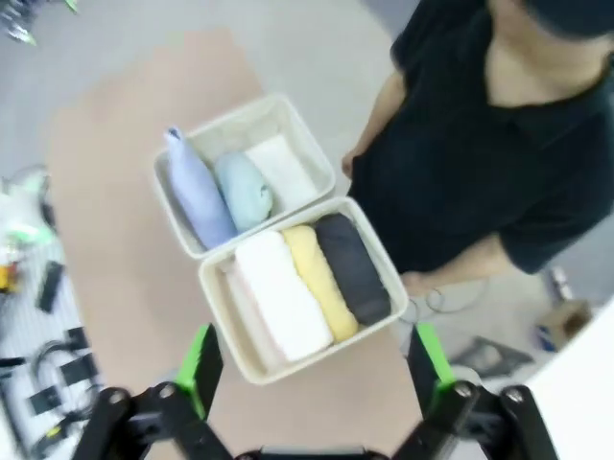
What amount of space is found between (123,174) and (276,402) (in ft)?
1.962

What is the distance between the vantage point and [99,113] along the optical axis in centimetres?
75.7

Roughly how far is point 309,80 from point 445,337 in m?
1.497

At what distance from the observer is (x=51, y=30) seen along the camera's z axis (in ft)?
6.344

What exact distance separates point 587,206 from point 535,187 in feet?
0.244

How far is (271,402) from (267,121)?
551mm

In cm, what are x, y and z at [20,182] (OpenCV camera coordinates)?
(-97.1, -18.5, 88.3)

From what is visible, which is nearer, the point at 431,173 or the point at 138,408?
the point at 138,408

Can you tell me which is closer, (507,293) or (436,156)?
(436,156)

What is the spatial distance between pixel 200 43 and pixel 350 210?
63.5cm

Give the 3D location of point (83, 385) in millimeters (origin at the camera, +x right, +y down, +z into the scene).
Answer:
(-592, 394, 731)

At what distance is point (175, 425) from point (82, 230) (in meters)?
0.781

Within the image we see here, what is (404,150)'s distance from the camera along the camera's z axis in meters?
0.581

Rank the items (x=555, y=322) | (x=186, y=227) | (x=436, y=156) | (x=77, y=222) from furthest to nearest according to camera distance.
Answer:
(x=555, y=322) > (x=77, y=222) > (x=186, y=227) > (x=436, y=156)

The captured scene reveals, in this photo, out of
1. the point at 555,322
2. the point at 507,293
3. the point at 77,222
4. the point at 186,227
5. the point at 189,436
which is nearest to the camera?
the point at 189,436

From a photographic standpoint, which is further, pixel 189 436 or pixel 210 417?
pixel 210 417

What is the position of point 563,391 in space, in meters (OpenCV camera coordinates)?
(0.629, 0.379, 0.628)

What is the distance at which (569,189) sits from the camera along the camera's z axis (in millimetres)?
331

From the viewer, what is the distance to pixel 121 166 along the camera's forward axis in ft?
2.376

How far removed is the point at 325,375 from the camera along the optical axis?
2.068 feet

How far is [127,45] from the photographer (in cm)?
183.7

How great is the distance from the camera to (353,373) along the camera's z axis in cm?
63.2

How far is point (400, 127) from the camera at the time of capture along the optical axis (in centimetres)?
58.6
